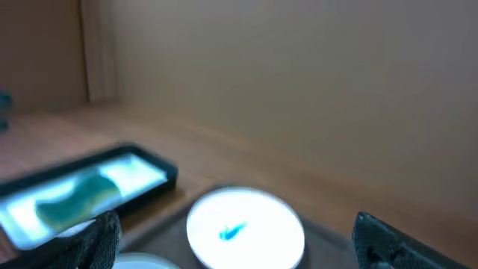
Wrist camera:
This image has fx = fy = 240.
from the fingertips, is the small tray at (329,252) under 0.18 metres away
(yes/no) no
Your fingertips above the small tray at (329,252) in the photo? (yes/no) yes
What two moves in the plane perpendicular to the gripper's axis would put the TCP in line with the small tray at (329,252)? 0.145 metres right, 0.256 metres down
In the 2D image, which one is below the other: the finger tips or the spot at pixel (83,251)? the spot at pixel (83,251)
